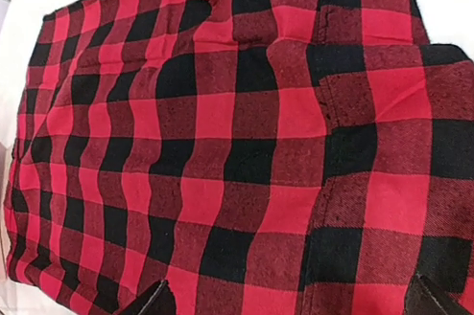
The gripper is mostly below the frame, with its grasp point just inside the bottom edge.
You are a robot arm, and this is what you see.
does the gripper need to shift right to line up with the plaid cloth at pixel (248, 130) Answer: nope
Given the gripper's current pointing direction, how far ahead of the fingertips is the plaid cloth? Report lengths in metres. Round it. Answer: Estimated 0.18 m.
